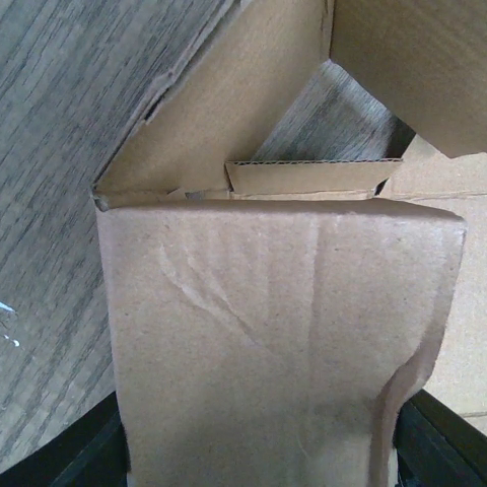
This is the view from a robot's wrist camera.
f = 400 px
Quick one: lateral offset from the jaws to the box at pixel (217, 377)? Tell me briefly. 0.9 cm to the left to line up with the box at pixel (217, 377).
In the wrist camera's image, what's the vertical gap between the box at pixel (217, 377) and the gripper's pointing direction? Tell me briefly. Nudge it 2.3 cm up.
